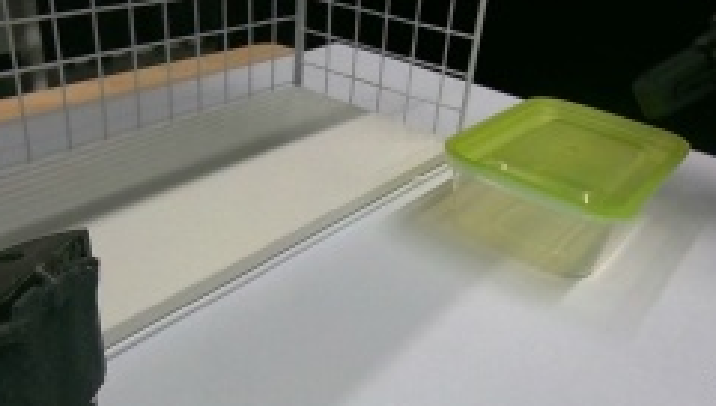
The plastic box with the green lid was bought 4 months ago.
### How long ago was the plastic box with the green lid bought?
4 months ago

### So how far away from us is the spot at (613, 177) in this picture?
Around 37.2 cm.

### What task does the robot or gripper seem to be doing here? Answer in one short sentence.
It seems to be handling or moving a plastic food container near a wire rack.

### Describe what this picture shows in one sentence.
A clear plastic box with a green lid sits on a white surface beside a wire-mesh rack with a pale flat base, with a dark object at the lower left edge.

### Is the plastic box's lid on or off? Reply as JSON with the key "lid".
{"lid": "on"}

### Work out how far the spot located at (565, 153) is from the spot at (320, 297).
Around 18.7 cm.

